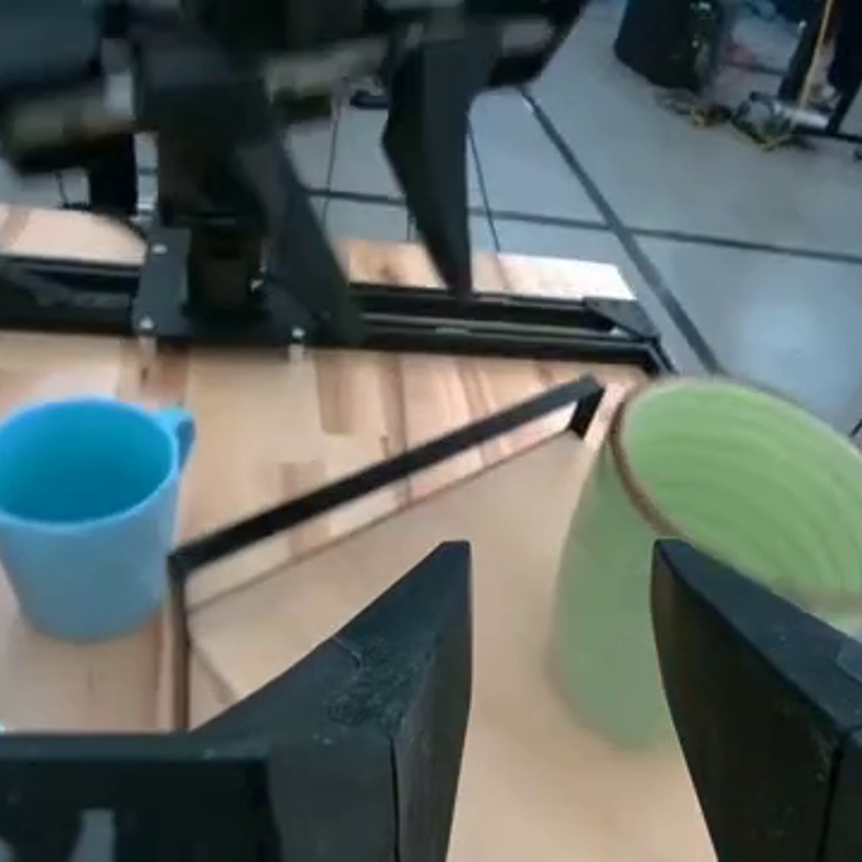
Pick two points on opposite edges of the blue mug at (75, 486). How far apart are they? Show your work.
Actual span ≈ 12.0 cm
Endpoints: (56, 635), (87, 398)
Apparent span = sqrt((87 - 56)^2 + (635 - 398)^2) = 239 px
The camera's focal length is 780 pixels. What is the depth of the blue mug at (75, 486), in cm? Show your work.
Distance = focal length * actual span / apparent span = 780 * 12.0 / 239 = 39.2 cm
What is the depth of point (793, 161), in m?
4.242
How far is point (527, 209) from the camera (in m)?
3.053
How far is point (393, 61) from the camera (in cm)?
24.6
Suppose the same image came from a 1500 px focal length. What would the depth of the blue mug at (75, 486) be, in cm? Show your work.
Distance = focal length * actual span / apparent span = 1500 * 12.0 / 239 = 75.3 cm
